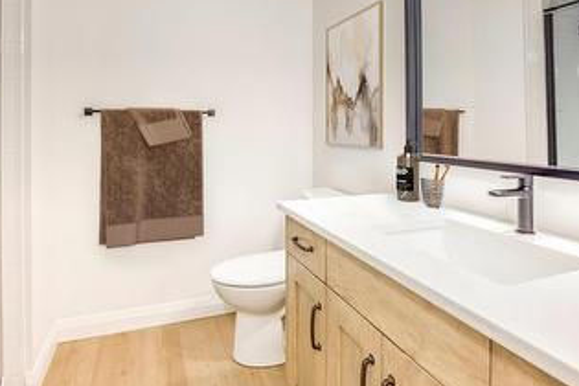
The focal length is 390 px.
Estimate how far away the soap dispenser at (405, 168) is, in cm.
155.1
